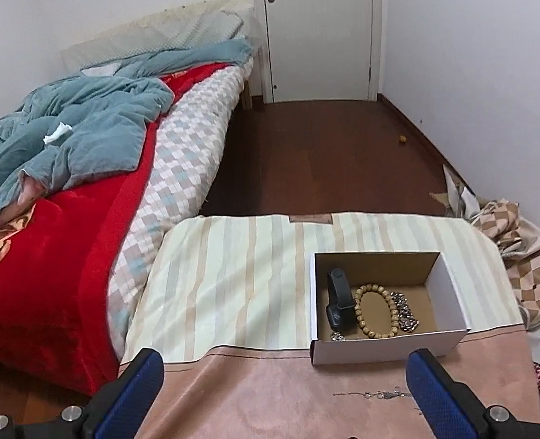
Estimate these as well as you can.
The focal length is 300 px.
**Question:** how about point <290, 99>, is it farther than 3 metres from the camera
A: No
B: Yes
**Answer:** A

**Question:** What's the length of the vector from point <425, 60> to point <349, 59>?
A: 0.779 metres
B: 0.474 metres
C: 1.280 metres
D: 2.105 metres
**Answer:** A

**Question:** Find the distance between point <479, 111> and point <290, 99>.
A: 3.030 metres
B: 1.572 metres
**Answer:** B

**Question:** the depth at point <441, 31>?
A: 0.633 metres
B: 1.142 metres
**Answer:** B

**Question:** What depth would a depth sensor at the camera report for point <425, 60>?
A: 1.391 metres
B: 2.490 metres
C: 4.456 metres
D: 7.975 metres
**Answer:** A

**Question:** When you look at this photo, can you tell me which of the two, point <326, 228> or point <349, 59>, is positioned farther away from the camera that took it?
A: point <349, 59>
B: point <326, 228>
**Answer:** A

